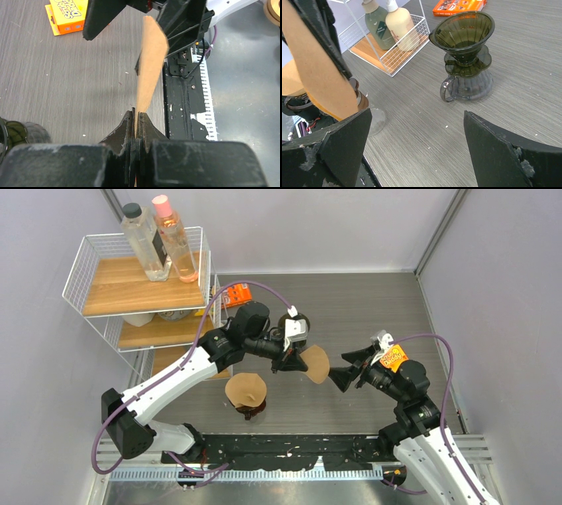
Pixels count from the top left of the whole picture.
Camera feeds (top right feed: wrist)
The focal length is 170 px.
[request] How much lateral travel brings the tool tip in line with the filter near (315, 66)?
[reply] Left 8.4 cm
